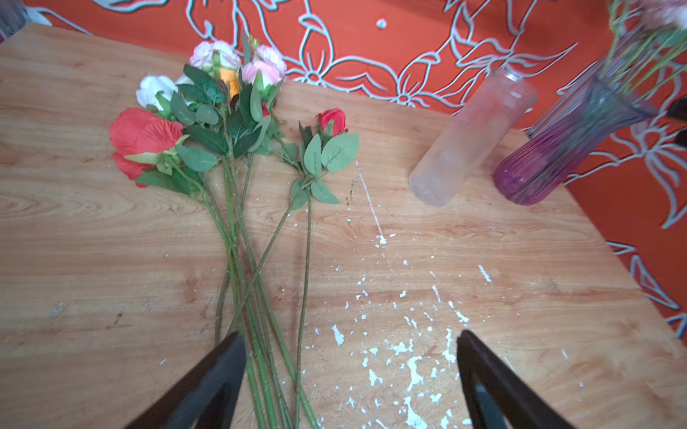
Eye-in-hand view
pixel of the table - column 74, row 260
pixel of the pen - not in view
